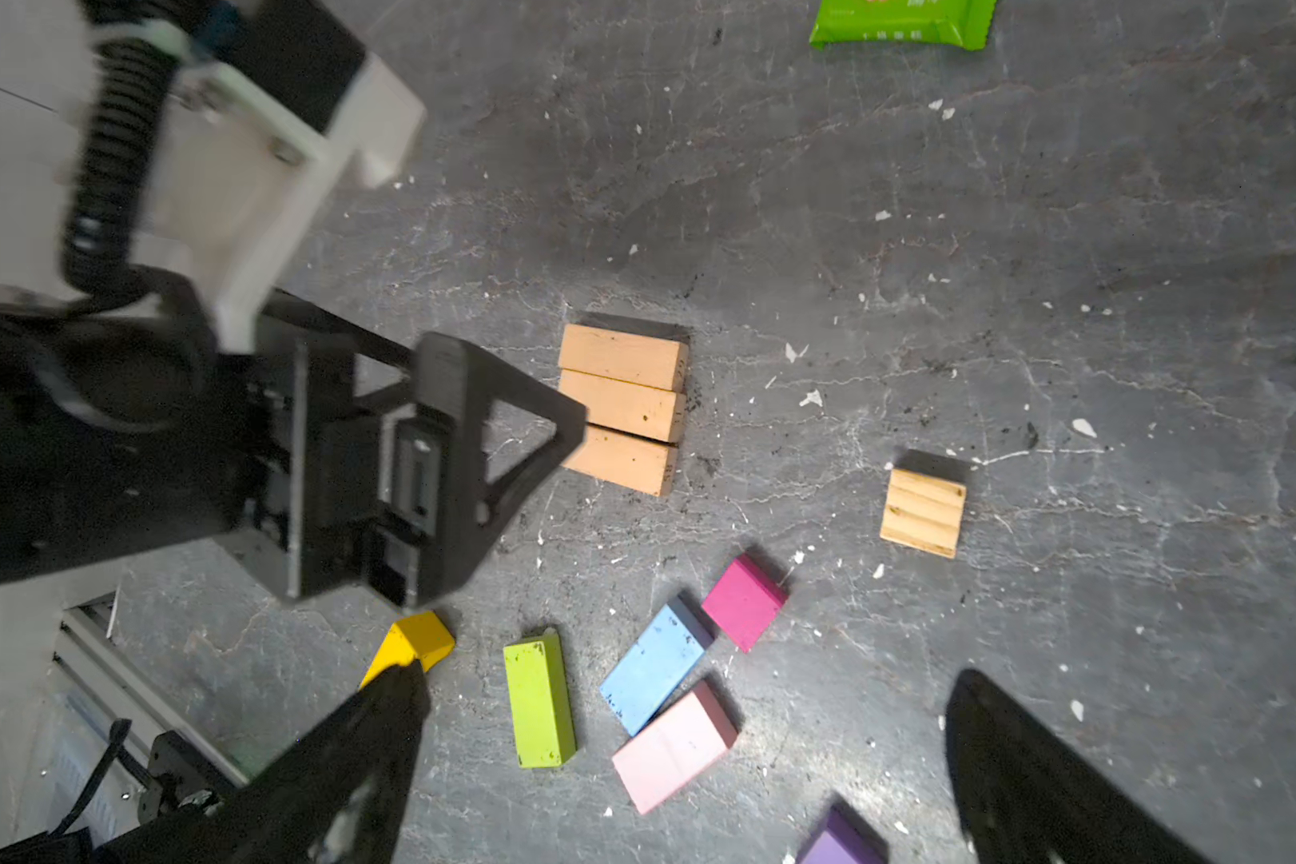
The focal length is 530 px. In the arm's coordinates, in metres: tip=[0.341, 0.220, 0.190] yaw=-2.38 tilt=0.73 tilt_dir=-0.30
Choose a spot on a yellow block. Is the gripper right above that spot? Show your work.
Yellow block: pixel (421, 639)
Spot straight below the gripper: (827, 552)
Gap right in the image ≈ -0.241 m
Gap up in the image ≈ -0.057 m
Image right, in the arm's axes = (cos(yaw), sin(yaw)) = (cos(-2.38), sin(-2.38)) = (-0.724, -0.690)
Image up, in the arm's axes = (-sin(yaw), cos(yaw)) = (0.690, -0.724)
Move = gap right * image right + gap up * image up = -0.241 * (-0.724, -0.690) + (-0.057) * (0.690, -0.724) = (0.135, 0.208) m
New position = tip + move = (0.341, 0.220) + (0.135, 0.208) = (0.476, 0.428) m
Length of the move = sqrt(0.135^2 + 0.208^2) = 0.248 m
Lined up (within 0.02 m)? 0.248 >= 0.02, so no
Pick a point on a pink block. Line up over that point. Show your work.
Pink block: pixel (693, 732)
Spot straight below the gripper: (827, 552)
Gap right in the image ≈ -0.065 m
Gap up in the image ≈ -0.080 m
Image right, in the arm's axes = (cos(yaw), sin(yaw)) = (cos(-2.38), sin(-2.38)) = (-0.724, -0.690)
Image up, in the arm's axes = (-sin(yaw), cos(yaw)) = (0.690, -0.724)
Move = gap right * image right + gap up * image up = -0.065 * (-0.724, -0.690) + (-0.080) * (0.690, -0.724) = (-0.008, 0.103) m
New position = tip + move = (0.341, 0.220) + (-0.008, 0.103) = (0.333, 0.323) m
Length of the move = sqrt((-0.008)^2 + 0.103^2) = 0.103 m
Lined up before the move (within 0.02 m)? 0.103 >= 0.02, so no
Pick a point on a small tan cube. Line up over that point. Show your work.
Small tan cube: pixel (921, 519)
Spot straight below the gripper: (827, 552)
Gap right in the image ≈ 0.042 m
Gap up in the image ≈ 0.017 m
Image right, in the arm's axes = (cos(yaw), sin(yaw)) = (cos(-2.38), sin(-2.38)) = (-0.724, -0.690)
Image up, in the arm's axes = (-sin(yaw), cos(yaw)) = (0.690, -0.724)
Move = gap right * image right + gap up * image up = 0.042 * (-0.724, -0.690) + 0.017 * (0.690, -0.724) = (-0.019, -0.041) m
New position = tip + move = (0.341, 0.220) + (-0.019, -0.041) = (0.322, 0.179) m
Length of the move = sqrt((-0.019)^2 + (-0.041)^2) = 0.045 m
Lined up before the move (within 0.02 m)? 0.045 >= 0.02, so no
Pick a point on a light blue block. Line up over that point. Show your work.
Light blue block: pixel (671, 646)
Spot straight below the gripper: (827, 552)
Gap right in the image ≈ -0.076 m
Gap up in the image ≈ -0.045 m
Image right, in the arm's axes = (cos(yaw), sin(yaw)) = (cos(-2.38), sin(-2.38)) = (-0.724, -0.690)
Image up, in the arm's axes = (-sin(yaw), cos(yaw)) = (0.690, -0.724)
Move = gap right * image right + gap up * image up = -0.076 * (-0.724, -0.690) + (-0.045) * (0.690, -0.724) = (0.024, 0.085) m
New position = tip + move = (0.341, 0.220) + (0.024, 0.085) = (0.365, 0.305) m
Length of the move = sqrt(0.024^2 + 0.085^2) = 0.088 m
Lined up before the move (within 0.02 m)? 0.088 >= 0.02, so no
